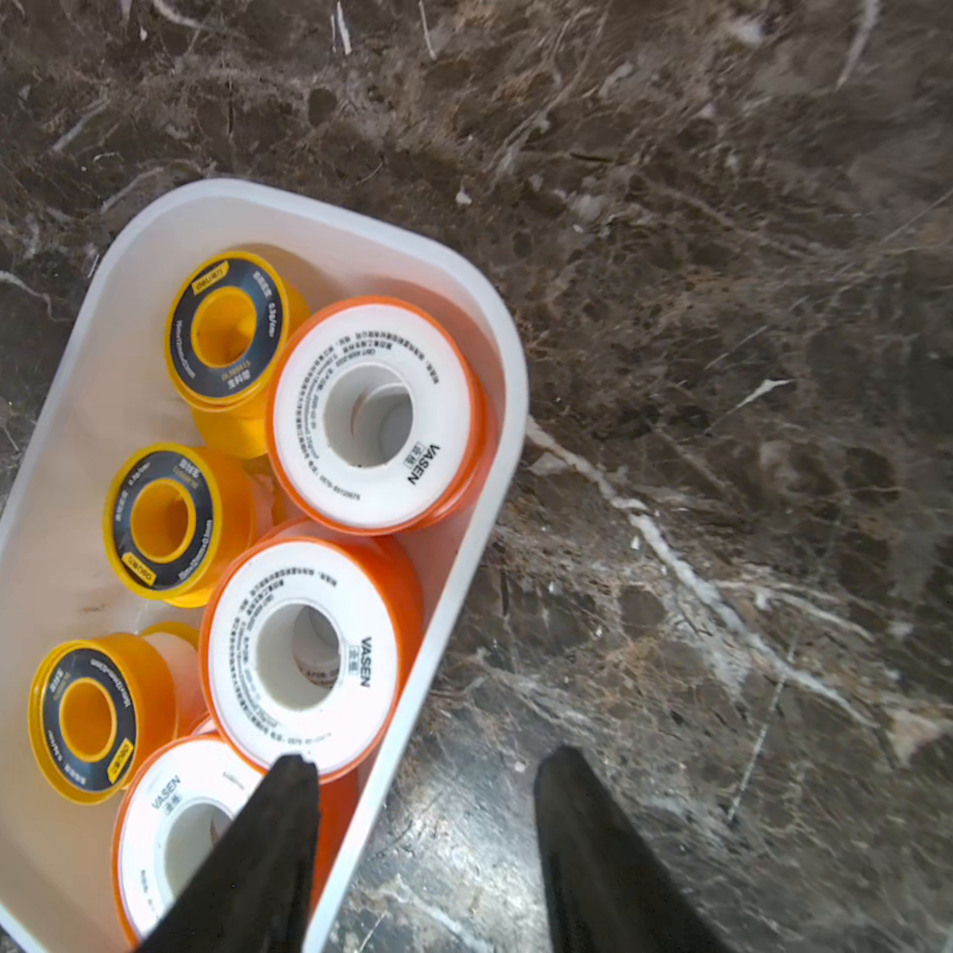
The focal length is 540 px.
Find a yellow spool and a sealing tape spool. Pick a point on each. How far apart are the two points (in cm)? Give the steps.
Yellow spool: at (187, 511), depth ≈ 19.8 cm
Sealing tape spool: at (378, 402), depth ≈ 18.0 cm
Offset across the image ≈ 8.0 cm
Depth offset = 19.8 - 18.0 = 1.8 cm
Distance = √(offset across the image² + depth offset²) = √(8.0² + 1.8²) = 8.2 cm
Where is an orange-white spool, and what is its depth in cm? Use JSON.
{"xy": [272, 637], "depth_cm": 18.4}
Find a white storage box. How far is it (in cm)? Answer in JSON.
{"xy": [28, 845], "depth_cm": 19.1}
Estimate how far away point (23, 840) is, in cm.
19.2
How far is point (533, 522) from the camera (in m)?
0.21
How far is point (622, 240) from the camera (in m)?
0.21
